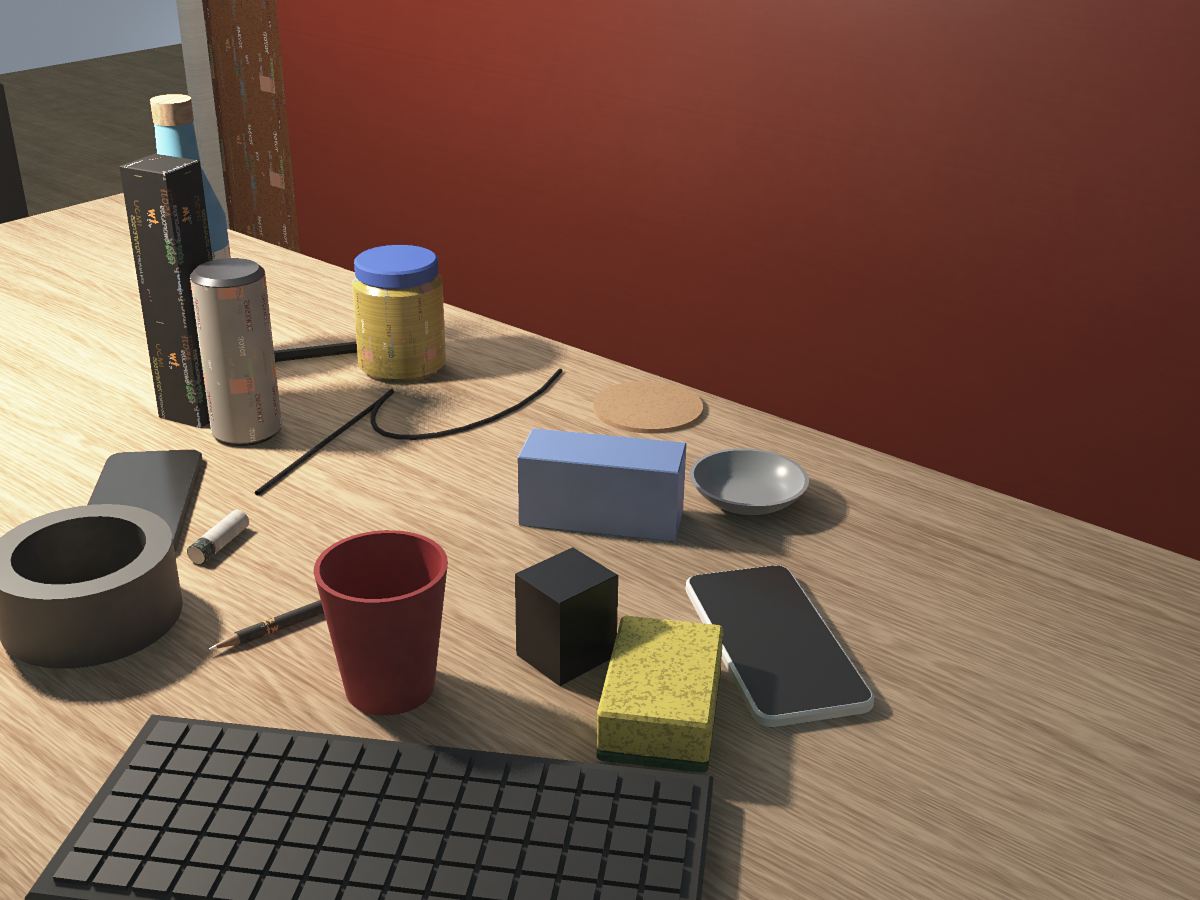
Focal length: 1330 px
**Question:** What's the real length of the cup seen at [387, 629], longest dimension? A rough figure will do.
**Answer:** 0.10 m

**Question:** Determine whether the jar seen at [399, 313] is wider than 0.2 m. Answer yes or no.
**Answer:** no

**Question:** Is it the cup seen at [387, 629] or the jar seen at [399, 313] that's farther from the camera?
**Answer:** the jar

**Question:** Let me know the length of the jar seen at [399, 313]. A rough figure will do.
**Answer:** 0.11 m

